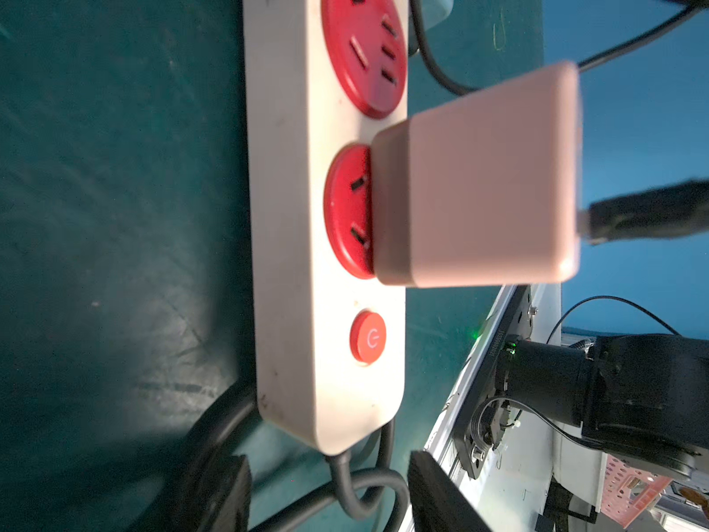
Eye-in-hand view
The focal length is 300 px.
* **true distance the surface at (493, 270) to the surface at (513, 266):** 4mm
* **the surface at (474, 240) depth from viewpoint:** 69mm
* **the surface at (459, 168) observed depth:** 69mm
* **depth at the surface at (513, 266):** 66mm
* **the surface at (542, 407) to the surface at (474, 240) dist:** 269mm
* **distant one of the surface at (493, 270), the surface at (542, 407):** the surface at (542, 407)
